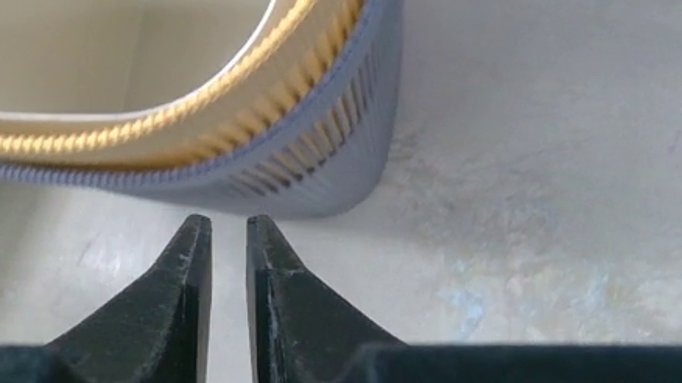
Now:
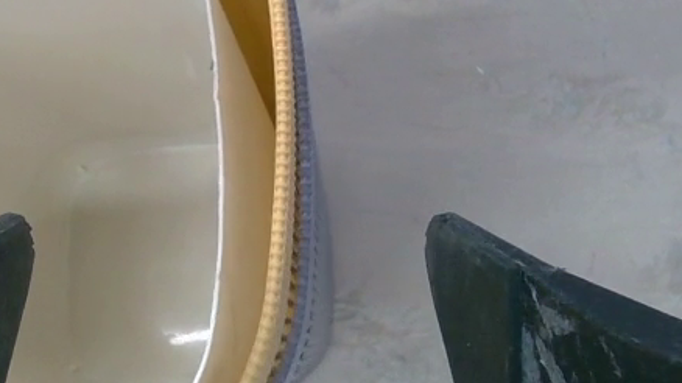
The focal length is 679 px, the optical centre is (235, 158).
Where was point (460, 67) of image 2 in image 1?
out of view
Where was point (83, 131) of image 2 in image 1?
out of view
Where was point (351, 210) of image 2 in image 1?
[426, 53]
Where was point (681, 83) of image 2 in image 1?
out of view
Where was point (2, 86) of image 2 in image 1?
out of view
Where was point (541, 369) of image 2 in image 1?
on the gripper
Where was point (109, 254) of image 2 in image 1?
[174, 65]
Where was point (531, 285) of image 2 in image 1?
on the gripper
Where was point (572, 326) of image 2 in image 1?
on the gripper
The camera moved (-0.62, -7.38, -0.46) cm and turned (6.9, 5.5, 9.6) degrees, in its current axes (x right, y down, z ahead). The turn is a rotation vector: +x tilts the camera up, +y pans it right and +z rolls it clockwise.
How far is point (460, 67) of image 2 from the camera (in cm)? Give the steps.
Match in image 1: out of view, so can't triangulate
Depth by eye ≈ 52.4 cm
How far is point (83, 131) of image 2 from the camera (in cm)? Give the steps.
Match in image 1: out of view, so can't triangulate
Depth by eye ≈ 49.9 cm
